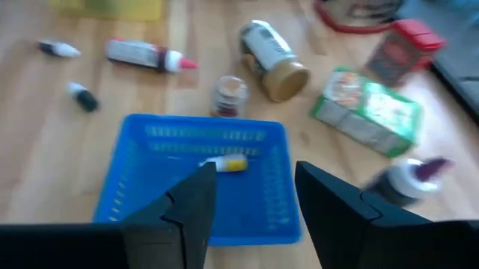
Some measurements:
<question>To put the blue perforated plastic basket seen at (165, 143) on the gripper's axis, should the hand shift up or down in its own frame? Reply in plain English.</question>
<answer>In gripper coordinates, the vertical direction toward the blue perforated plastic basket seen at (165, 143) is down.</answer>
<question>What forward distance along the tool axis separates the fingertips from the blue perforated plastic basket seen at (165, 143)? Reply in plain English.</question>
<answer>About 13.5 cm.</answer>
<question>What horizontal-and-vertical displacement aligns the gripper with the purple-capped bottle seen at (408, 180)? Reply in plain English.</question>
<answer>Move 11.7 cm to the right and 4.0 cm down.</answer>
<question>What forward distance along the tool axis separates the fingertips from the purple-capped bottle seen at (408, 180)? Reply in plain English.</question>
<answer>Around 6.1 cm to go.</answer>
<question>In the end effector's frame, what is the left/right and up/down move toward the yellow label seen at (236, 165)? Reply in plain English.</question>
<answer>In gripper coordinates, pointing the fingers straight at the yellow label seen at (236, 165) calls for a shift of 1.2 cm to the left and 6.5 cm down.</answer>
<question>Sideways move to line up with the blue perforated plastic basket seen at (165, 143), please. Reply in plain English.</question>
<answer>From here, 8.6 cm to the left.</answer>
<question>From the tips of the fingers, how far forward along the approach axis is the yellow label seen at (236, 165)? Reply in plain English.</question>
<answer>I'd say 13.3 cm.</answer>
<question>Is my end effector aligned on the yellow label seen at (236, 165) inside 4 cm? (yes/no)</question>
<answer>no</answer>
